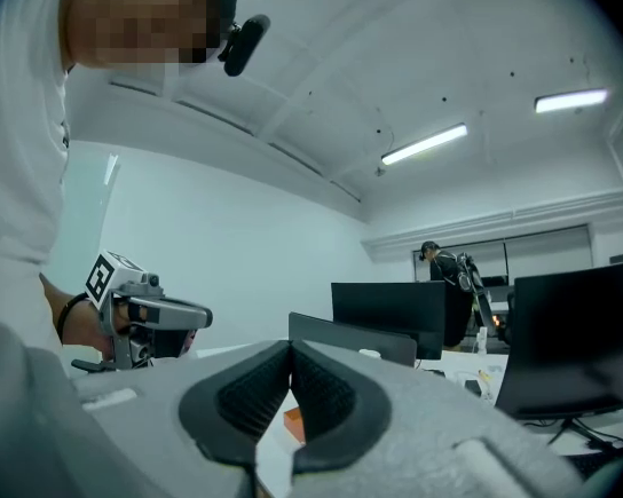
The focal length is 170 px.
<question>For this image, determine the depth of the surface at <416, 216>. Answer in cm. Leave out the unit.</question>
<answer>325.6</answer>
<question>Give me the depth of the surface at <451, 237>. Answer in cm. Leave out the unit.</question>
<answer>281.9</answer>
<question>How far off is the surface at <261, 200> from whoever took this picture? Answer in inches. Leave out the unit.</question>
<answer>85.8</answer>
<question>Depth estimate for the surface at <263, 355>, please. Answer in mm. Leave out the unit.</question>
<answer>82</answer>
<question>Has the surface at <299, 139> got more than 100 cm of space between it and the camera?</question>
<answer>Yes</answer>
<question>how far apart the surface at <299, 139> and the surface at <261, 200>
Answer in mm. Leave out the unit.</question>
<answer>1417</answer>
